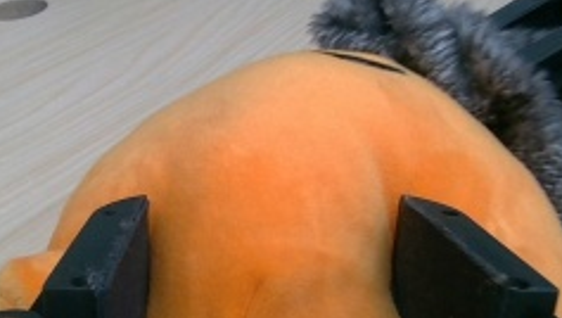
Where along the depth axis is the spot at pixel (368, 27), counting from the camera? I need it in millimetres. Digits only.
173
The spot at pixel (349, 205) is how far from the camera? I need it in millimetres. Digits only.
95
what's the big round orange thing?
it looks like a soft plush toy.
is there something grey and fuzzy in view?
yes, at the top right
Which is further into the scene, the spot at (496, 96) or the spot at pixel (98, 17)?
spot at pixel (98, 17)
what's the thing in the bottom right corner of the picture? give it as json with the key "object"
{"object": "black gripper finger"}
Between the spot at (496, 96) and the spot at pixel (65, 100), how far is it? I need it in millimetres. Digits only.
239
